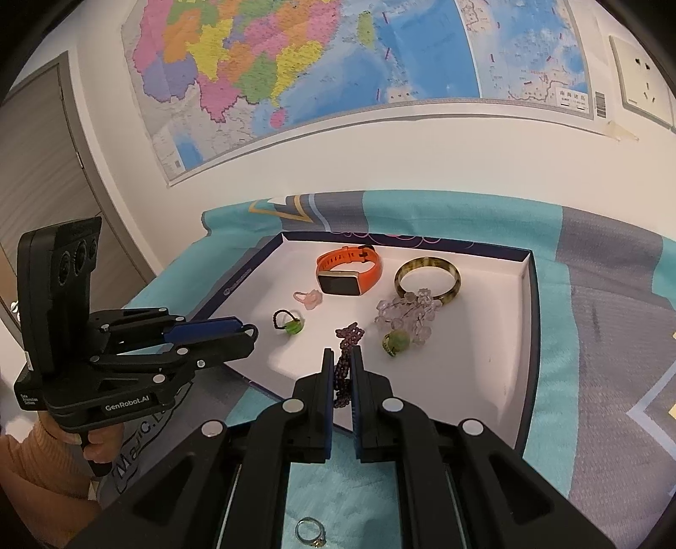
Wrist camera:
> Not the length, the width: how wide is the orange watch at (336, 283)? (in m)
0.06 metres
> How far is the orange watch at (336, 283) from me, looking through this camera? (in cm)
24 centimetres
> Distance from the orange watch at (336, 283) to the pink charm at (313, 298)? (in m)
0.03 metres
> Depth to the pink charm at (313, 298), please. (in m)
0.25 metres
